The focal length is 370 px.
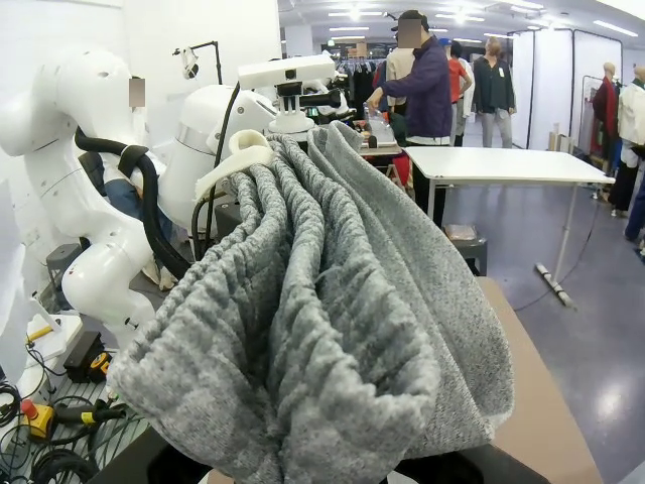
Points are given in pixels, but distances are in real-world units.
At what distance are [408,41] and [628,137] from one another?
7.729 ft

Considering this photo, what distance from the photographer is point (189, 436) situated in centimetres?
8.3

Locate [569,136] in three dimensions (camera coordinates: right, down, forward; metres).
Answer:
(3.377, -1.587, 4.021)

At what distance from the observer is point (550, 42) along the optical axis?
4.152 m

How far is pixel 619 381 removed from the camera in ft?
4.431

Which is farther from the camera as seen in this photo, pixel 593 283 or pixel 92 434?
pixel 593 283

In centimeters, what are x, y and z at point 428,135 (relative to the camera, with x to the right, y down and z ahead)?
(71.3, -78.9, 231.1)

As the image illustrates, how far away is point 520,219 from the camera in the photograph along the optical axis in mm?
3072

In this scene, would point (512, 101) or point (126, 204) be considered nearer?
point (126, 204)

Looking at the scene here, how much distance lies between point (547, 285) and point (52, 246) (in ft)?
12.610

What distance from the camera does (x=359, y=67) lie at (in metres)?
3.591

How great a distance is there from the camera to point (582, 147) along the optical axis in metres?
3.815

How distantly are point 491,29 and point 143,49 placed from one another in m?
5.454

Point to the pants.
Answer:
[323,333]

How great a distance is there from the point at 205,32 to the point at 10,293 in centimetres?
352.8

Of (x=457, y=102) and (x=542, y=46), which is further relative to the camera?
(x=542, y=46)

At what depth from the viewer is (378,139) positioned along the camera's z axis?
84.83 inches

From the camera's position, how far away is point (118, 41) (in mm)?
3040
